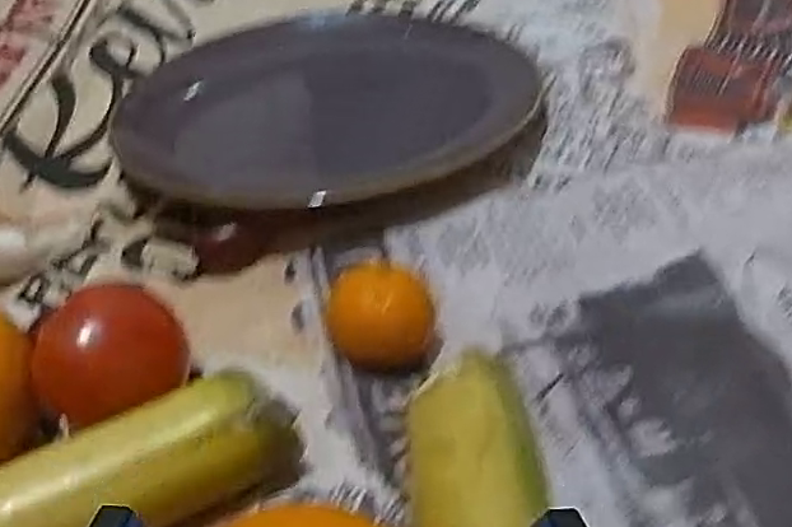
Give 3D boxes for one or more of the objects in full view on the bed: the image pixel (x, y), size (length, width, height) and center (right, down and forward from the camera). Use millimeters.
1. orange fruit: [380, 315]; [31, 23, 24]; [-4, 19, 238] mm

